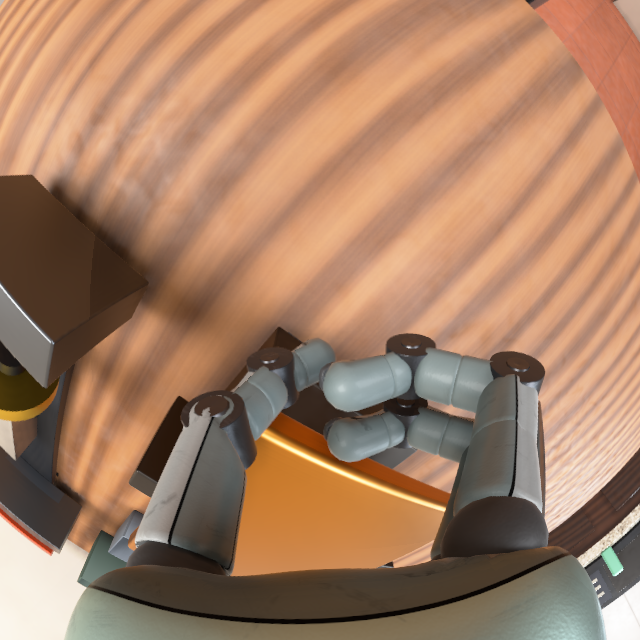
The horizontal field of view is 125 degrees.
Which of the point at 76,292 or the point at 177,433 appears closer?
the point at 76,292

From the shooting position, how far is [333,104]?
0.580 ft

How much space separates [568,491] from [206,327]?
79.7cm

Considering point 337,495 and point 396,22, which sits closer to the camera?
point 337,495

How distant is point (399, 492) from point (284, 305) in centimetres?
16.1

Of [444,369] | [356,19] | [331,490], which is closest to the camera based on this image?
[444,369]

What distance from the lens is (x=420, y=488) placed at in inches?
5.53

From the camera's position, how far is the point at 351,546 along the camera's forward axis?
0.152 metres

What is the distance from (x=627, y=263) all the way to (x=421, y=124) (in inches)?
13.17

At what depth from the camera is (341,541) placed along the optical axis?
147 mm

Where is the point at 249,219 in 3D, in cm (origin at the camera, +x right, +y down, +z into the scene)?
(-5.3, -7.6, 20.8)

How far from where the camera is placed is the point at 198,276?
22.2 centimetres

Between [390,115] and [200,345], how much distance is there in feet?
0.811

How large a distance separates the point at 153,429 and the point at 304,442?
0.265 meters

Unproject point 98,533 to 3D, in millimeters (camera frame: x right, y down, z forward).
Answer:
(-532, 513, 425)

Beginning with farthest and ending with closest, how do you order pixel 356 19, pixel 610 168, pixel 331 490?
pixel 610 168 > pixel 356 19 > pixel 331 490

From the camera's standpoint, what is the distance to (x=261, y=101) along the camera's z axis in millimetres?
174

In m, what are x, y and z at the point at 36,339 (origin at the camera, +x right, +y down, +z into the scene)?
(-0.143, 0.010, 0.099)

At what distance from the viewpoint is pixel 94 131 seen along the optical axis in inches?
6.54

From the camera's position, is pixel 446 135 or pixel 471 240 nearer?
pixel 446 135

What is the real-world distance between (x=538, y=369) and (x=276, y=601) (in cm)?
8.0

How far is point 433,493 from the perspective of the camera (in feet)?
0.476

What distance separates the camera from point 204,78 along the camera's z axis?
0.530 feet
